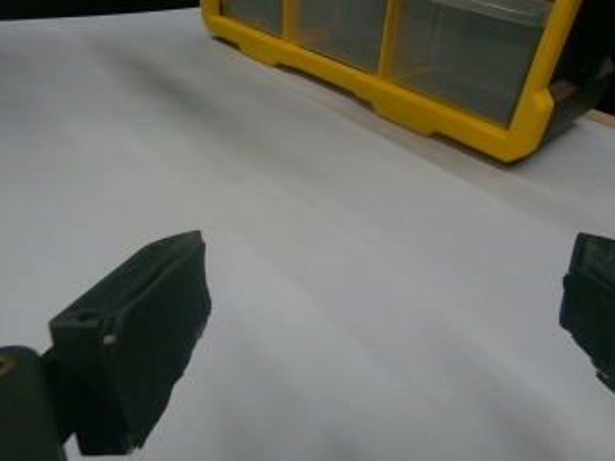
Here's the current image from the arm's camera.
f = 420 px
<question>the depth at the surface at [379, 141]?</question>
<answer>about 308 mm</answer>
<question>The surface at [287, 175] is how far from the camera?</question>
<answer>about 266 mm</answer>
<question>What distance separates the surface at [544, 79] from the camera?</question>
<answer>about 241 mm</answer>
